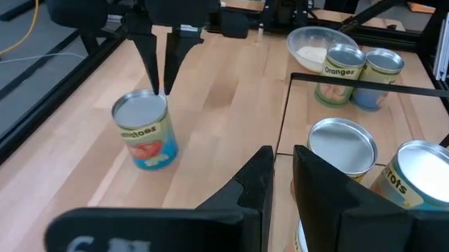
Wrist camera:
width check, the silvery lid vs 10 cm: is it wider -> No.
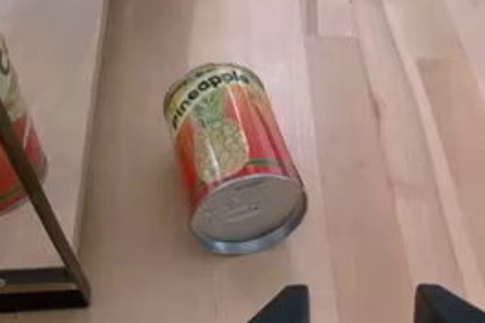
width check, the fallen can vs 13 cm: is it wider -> No.
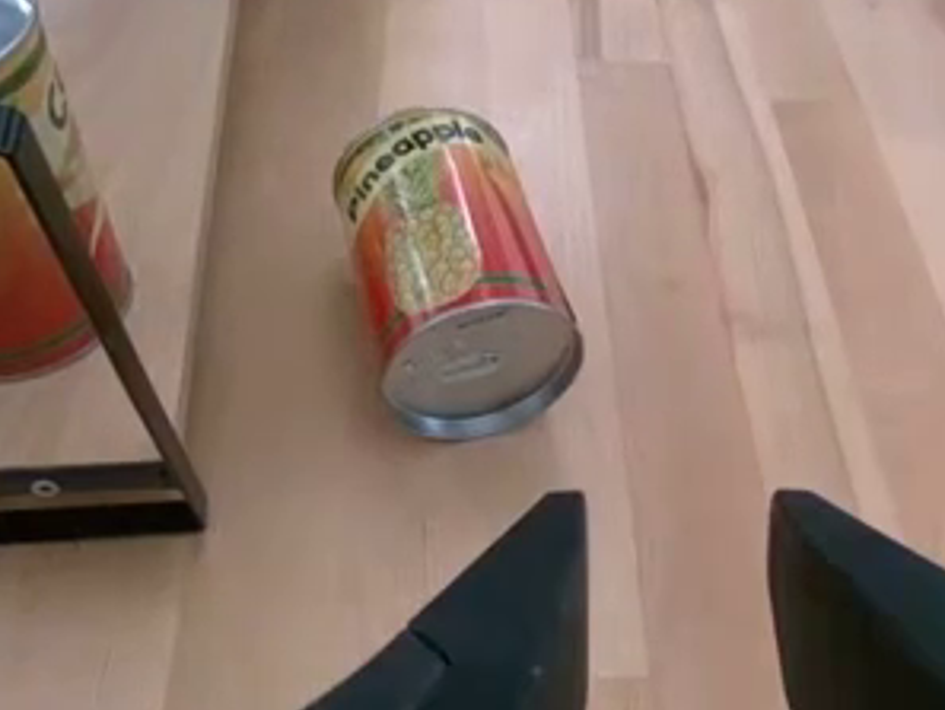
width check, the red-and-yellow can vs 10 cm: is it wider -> No.
